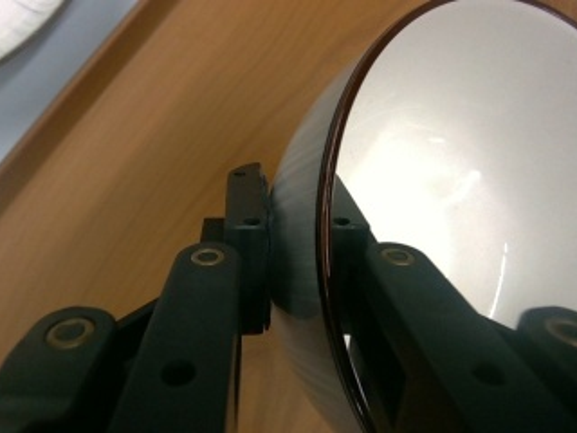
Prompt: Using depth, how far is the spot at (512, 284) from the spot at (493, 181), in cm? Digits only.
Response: 4.1

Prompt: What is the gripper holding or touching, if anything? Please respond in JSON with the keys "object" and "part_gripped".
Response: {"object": "white bowl with a brown rim", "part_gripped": "rim and side wall"}

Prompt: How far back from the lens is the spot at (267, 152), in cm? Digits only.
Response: 17.1

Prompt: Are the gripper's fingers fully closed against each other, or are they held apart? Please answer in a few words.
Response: Held slightly apart

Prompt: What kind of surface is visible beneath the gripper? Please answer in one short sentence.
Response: The surface is brown and has a wood-grain appearance.

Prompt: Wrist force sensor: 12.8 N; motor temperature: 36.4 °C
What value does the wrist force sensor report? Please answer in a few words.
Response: 12.8 N

